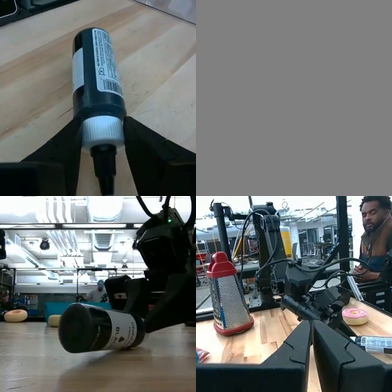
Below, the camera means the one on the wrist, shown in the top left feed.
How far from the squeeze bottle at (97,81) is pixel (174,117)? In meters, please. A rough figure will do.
approx. 0.07 meters
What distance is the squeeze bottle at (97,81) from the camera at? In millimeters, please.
approx. 120 millimeters
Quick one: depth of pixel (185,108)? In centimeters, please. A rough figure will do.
approx. 15 centimeters
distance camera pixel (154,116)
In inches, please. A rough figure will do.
approx. 6 inches
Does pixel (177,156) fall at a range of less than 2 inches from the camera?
no
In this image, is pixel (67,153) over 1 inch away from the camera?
yes
